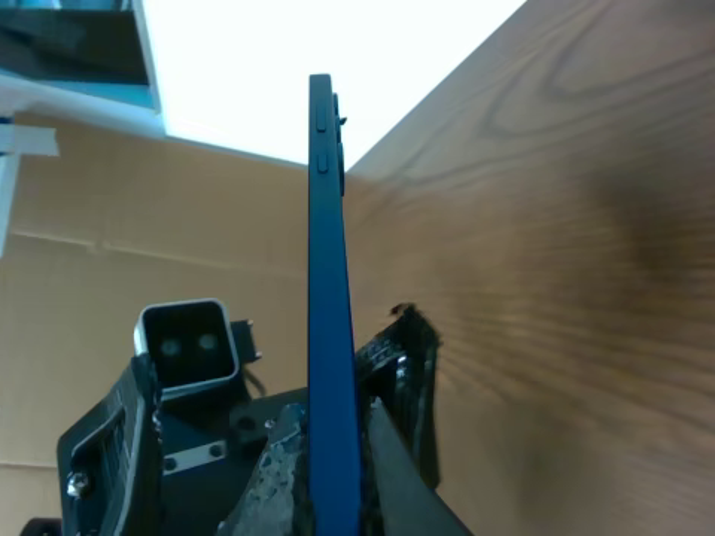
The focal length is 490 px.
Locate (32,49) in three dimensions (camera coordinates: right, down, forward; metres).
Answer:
(-0.549, -0.369, 0.766)

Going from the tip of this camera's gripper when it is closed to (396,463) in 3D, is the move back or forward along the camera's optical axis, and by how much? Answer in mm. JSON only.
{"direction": "back", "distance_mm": 25}

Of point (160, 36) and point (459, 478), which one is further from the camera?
point (160, 36)

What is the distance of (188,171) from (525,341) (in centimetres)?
70.8

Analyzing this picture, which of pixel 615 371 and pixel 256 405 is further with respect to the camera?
pixel 615 371

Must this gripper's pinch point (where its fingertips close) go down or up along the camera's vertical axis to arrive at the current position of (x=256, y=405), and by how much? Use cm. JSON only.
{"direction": "down", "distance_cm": 2.8}

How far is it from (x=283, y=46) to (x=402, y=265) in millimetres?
293

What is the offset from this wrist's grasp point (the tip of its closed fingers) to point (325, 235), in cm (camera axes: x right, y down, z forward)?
(0.0, -4.1, 1.2)

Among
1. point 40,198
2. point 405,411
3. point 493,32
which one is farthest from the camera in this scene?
point 40,198

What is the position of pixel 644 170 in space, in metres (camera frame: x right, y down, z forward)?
(0.162, -0.055, 0.286)

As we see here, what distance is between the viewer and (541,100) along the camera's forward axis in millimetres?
387

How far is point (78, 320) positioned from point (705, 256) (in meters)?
0.838

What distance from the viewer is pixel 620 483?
0.876ft

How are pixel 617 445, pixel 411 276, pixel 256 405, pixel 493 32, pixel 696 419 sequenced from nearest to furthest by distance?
pixel 256 405 < pixel 696 419 < pixel 617 445 < pixel 493 32 < pixel 411 276

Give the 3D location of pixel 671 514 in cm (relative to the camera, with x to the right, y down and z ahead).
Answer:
(14.8, 11.7, 23.9)

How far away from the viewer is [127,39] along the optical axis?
68.9 cm

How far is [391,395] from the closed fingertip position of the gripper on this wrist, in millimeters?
100

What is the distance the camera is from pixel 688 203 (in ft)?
0.844

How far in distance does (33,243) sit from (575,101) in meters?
0.829

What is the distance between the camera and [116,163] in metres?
0.837

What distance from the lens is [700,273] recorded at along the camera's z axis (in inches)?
9.66

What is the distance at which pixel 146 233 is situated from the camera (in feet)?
2.736

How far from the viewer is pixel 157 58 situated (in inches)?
24.81

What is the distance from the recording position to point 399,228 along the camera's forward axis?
61.9 cm

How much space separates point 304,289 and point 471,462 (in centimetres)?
55.7

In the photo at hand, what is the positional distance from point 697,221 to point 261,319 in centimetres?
71.9

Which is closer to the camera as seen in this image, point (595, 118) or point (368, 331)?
point (595, 118)
